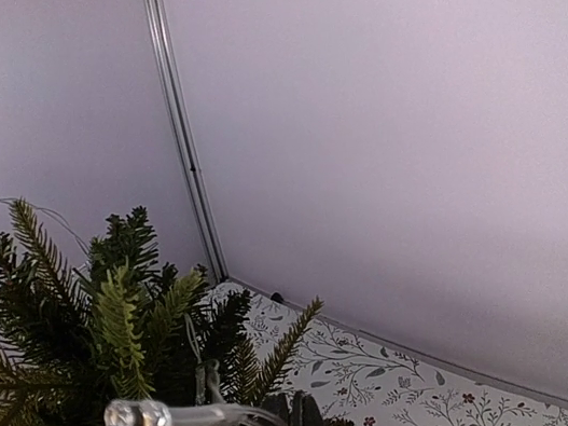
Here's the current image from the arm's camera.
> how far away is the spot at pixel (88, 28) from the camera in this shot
approximately 0.606 meters
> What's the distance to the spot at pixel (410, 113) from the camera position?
approximately 0.427 meters
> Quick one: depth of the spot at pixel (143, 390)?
approximately 0.126 meters
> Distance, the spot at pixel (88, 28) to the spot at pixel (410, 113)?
approximately 0.629 meters
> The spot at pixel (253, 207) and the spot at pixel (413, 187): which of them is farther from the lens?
the spot at pixel (253, 207)
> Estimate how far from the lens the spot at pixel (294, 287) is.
approximately 0.736 meters
